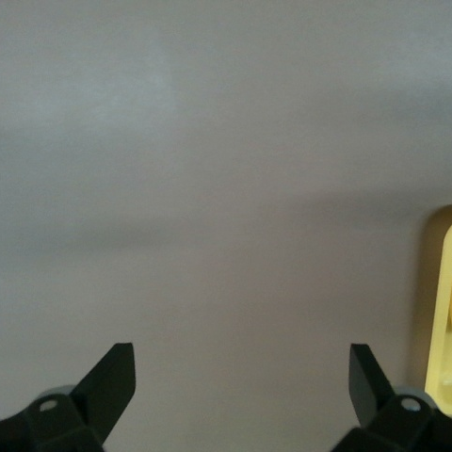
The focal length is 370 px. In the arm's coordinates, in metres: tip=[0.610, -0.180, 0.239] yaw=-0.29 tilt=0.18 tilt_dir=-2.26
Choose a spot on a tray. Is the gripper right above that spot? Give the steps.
Tray: pixel (439, 313)
Where the gripper would land: (271, 232)
Error right in the picture ~ 0.185 m
Error up in the picture ~ -0.090 m
Picture right, in the arm's axes = (cos(yaw), sin(yaw)) = (cos(-0.29), sin(-0.29)) = (0.958, -0.286)
Picture up, in the arm's axes = (-sin(yaw), cos(yaw)) = (0.286, 0.958)
Move = error right * picture right + error up * picture up = 0.185 * (0.958, -0.286) + (-0.090) * (0.286, 0.958) = (0.151, -0.139) m
Target = tip + move = (0.610, -0.180) + (0.151, -0.139) = (0.761, -0.319) m
Length of the move = sqrt(0.151**2 + (-0.139)**2) = 0.205 m
Lined up (within 0.02 m)? 0.205 >= 0.02, so no
